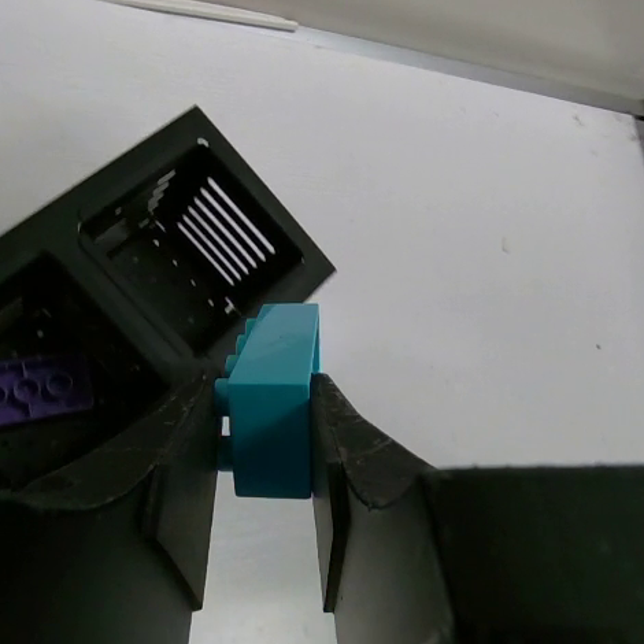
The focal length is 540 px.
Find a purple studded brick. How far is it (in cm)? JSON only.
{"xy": [25, 395], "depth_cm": 28.0}
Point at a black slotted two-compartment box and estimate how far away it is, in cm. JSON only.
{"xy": [137, 317], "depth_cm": 22.6}
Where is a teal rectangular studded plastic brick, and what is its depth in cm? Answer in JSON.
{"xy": [277, 378], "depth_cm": 12.7}
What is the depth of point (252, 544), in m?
0.358
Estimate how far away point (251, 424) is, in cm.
12.7
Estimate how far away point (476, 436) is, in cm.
45.4
